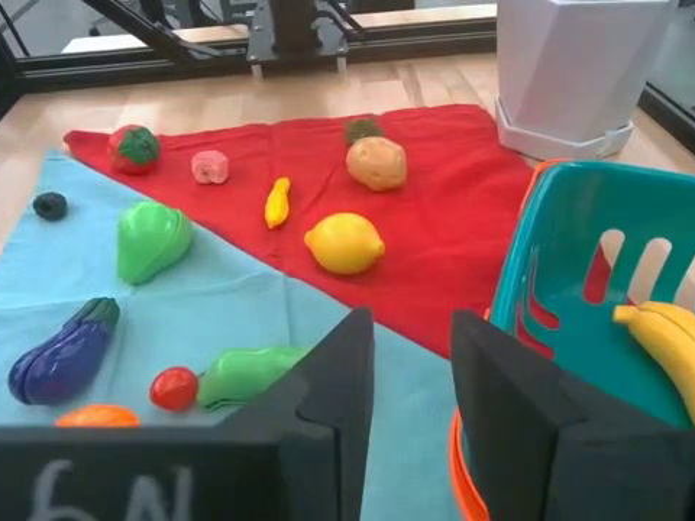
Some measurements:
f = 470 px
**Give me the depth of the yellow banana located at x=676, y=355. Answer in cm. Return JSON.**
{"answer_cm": 24.5}

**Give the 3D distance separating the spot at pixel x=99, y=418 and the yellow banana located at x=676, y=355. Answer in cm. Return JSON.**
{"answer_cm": 30.4}

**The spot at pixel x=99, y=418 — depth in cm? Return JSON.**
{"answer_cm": 24.0}

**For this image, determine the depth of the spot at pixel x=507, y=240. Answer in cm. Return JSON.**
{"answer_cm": 35.3}

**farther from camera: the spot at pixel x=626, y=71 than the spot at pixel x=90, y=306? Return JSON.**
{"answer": true}

